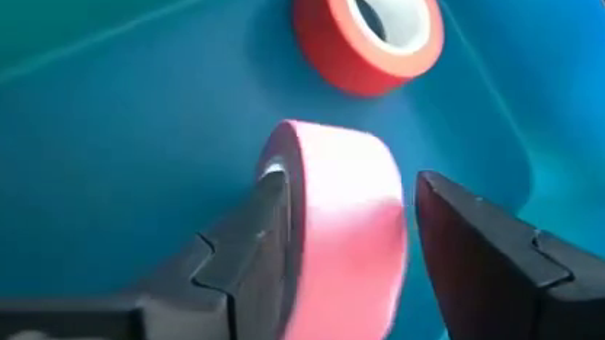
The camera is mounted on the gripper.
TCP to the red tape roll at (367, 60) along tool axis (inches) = 3.2
